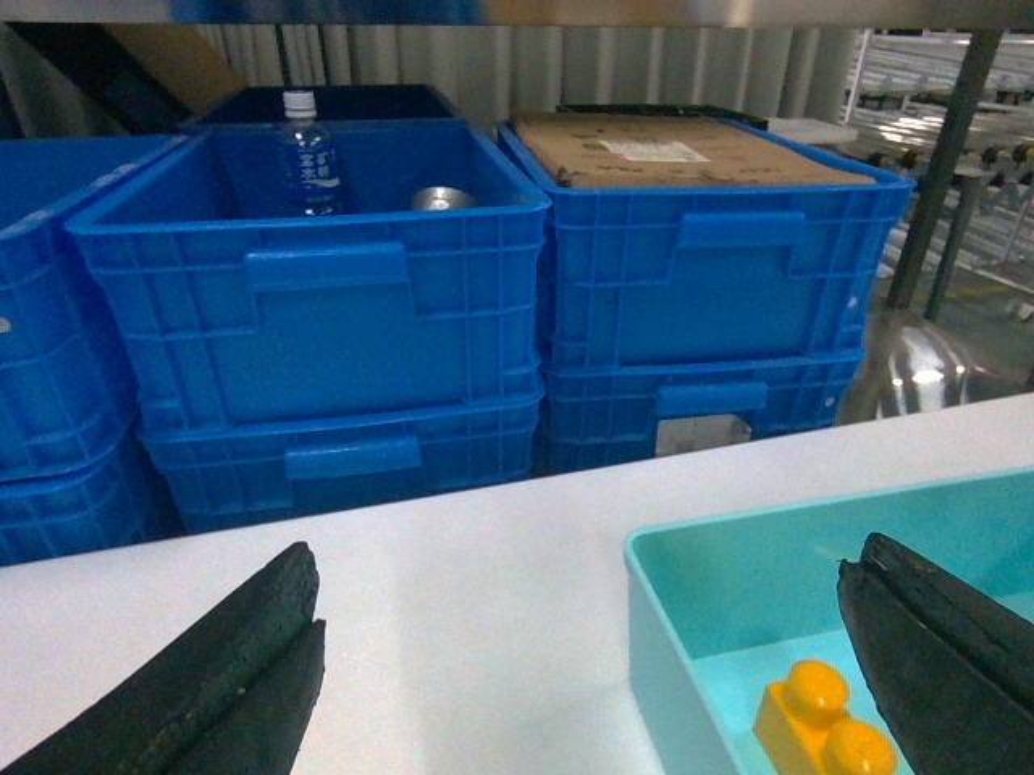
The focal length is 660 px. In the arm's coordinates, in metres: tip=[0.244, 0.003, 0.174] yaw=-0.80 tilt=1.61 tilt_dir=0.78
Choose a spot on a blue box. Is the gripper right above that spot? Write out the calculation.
Blue box: at (666, 569)
Where the gripper would land: below the image
Offset right in the image ≈ 0.060 m
Offset up in the image ≈ 0.178 m
Image right, in the arm's axes = (cos(yaw), sin(yaw)) = (cos(-0.80), sin(-0.80)) = (0.697, -0.717)
Image up, in the arm's axes = (-sin(yaw), cos(yaw)) = (0.717, 0.697)
Move = offset right × image right + offset up × image up = 0.060 × (0.697, -0.717) + 0.178 × (0.717, 0.697) = (0.169, 0.081) m
Target = tip + move = (0.244, 0.003) + (0.169, 0.081) = (0.413, 0.084) m
Distance to move = √(0.169² + 0.081²) = 0.187 m
Lined up (within 0.02 m)? 0.187 ≥ 0.02, so no
